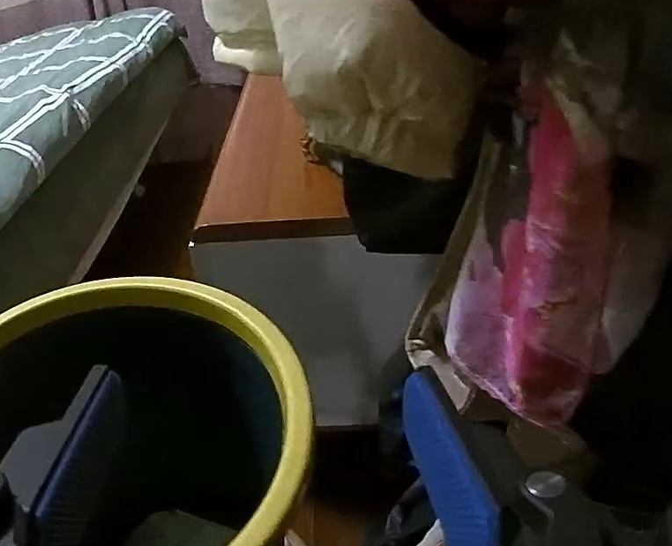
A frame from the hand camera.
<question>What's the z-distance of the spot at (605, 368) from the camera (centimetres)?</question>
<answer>Around 19.2 centimeters.</answer>
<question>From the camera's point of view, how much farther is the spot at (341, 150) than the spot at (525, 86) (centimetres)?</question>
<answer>Around 8.2 centimeters.</answer>
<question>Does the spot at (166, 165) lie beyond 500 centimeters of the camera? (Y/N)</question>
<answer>N.</answer>
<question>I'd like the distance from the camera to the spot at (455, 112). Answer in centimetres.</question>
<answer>Around 24.6 centimeters.</answer>
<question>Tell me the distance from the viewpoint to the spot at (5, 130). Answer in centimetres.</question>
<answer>Around 95.2 centimeters.</answer>
